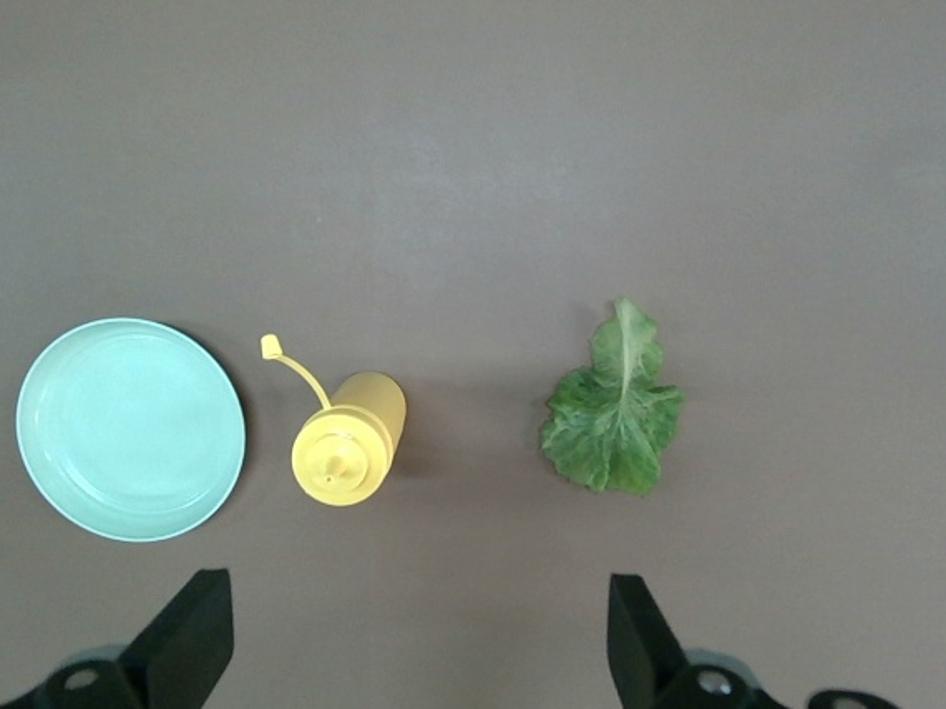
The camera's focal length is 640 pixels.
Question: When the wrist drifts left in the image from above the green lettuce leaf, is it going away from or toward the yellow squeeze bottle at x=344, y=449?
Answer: toward

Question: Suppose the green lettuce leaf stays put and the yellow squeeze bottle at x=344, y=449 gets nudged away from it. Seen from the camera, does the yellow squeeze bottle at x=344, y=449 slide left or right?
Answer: left

